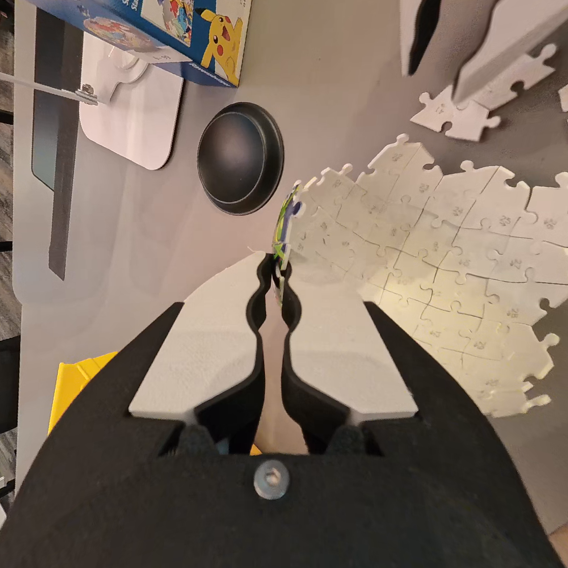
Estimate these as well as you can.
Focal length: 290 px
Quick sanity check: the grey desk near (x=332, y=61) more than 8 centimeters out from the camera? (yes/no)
Yes.
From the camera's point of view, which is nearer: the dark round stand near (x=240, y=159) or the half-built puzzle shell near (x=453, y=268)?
The half-built puzzle shell.
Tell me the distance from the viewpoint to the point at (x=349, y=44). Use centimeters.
About 19.0 centimeters.
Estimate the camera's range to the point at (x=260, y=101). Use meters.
About 0.229 meters.
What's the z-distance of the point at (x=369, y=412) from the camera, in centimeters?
About 6.4 centimeters.
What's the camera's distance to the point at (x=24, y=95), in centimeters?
About 40.3 centimeters.
